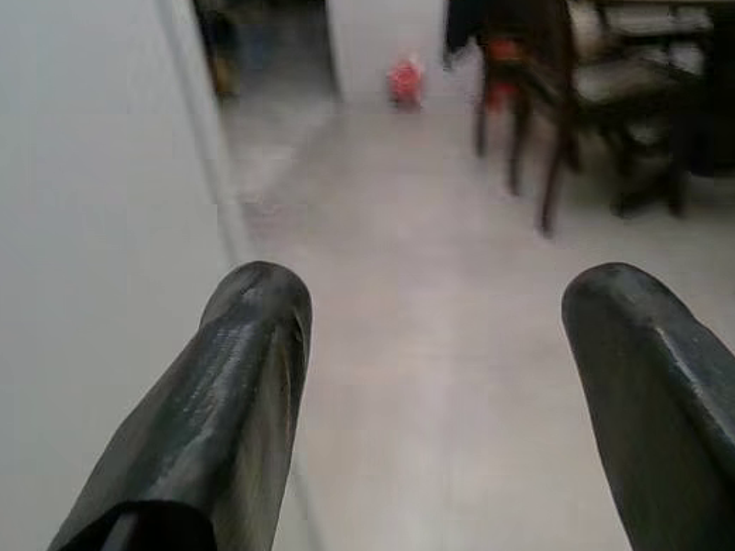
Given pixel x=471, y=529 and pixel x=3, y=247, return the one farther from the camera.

pixel x=471, y=529

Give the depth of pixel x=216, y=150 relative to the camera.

418 mm

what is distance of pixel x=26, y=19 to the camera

265 mm

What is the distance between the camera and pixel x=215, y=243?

437 mm

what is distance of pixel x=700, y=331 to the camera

70 mm

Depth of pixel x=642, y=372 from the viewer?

73 mm

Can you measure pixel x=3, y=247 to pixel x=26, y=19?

104 mm

